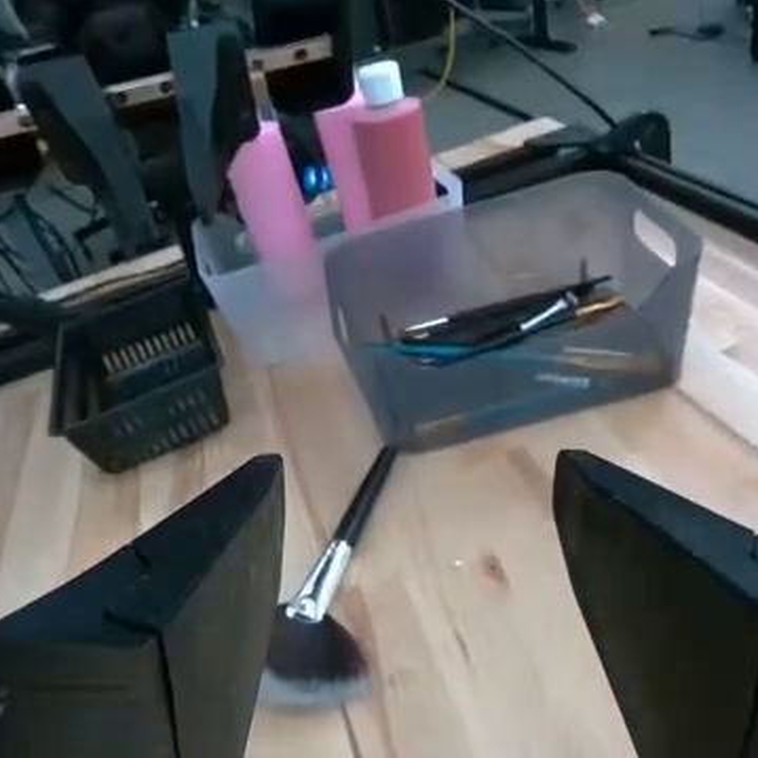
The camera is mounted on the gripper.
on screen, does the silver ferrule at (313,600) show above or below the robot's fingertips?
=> Below.
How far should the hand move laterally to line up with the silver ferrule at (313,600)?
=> 1.5 inches to the left.
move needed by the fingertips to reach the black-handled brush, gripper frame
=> 1.3 inches to the left / 6.5 inches down / 5.6 inches forward.
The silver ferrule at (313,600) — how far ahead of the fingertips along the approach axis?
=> 6.7 inches.
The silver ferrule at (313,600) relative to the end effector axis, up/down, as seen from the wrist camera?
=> 6.1 inches down.
